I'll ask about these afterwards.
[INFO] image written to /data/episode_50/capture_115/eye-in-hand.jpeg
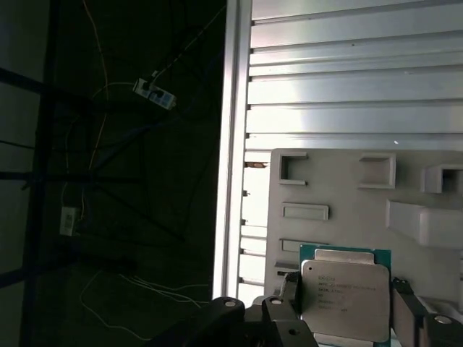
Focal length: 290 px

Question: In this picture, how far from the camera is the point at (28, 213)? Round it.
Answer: about 1.32 m

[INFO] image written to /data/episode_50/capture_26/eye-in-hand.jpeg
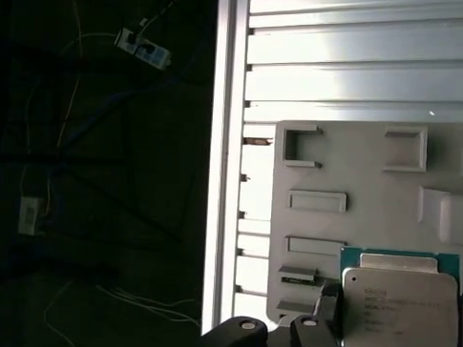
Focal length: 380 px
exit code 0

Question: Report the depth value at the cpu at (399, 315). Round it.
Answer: about 0.14 m

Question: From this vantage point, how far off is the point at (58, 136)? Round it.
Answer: about 1.36 m

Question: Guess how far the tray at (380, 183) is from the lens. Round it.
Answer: about 0.35 m

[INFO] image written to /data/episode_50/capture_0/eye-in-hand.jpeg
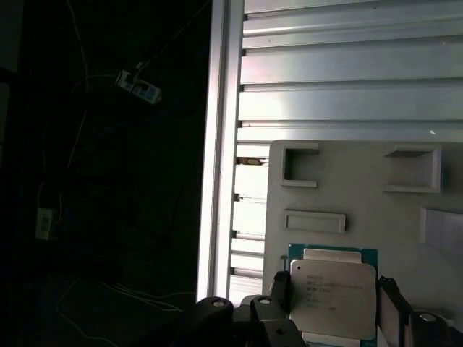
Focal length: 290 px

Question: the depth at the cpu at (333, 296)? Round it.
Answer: about 0.14 m

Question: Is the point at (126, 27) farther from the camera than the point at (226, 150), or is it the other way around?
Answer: the point at (126, 27)

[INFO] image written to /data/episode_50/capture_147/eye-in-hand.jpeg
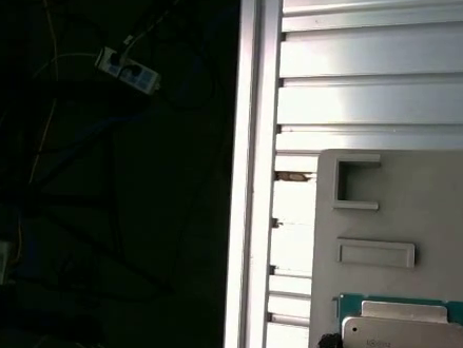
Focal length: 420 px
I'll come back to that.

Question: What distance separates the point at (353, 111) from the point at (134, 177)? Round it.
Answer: about 0.94 m

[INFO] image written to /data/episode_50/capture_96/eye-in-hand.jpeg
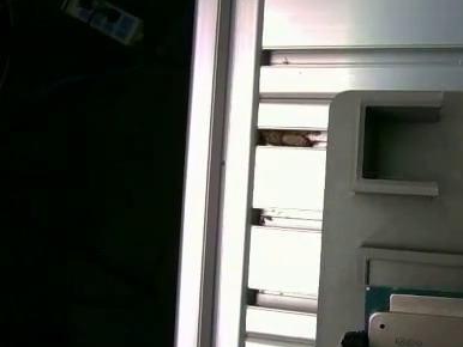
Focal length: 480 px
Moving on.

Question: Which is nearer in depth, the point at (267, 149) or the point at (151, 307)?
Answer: the point at (267, 149)

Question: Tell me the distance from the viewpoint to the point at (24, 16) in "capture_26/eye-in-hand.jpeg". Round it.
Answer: about 1.41 m

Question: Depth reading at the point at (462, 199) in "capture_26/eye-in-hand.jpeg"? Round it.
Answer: about 0.21 m

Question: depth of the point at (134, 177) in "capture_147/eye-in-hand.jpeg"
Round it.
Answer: about 1.19 m

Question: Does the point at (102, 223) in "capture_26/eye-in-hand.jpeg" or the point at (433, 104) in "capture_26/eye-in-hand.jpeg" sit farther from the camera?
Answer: the point at (102, 223) in "capture_26/eye-in-hand.jpeg"

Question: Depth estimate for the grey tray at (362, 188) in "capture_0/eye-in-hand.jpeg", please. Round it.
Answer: about 0.27 m

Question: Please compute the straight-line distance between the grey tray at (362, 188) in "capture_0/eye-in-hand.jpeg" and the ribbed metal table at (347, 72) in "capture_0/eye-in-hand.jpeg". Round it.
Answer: about 0.12 m

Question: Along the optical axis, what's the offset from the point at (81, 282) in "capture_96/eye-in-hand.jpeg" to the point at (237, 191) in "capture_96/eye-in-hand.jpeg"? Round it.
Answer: about -0.97 m

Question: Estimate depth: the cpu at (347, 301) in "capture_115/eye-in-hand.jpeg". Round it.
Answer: about 0.14 m

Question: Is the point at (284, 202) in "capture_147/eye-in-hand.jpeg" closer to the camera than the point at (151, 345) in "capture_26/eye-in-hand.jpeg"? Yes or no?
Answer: yes

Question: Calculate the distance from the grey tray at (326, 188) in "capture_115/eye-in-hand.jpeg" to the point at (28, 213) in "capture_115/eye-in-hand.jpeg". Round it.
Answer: about 1.44 m

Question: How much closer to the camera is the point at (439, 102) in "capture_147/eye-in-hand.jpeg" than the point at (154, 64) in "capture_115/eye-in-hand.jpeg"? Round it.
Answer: 0.92 m

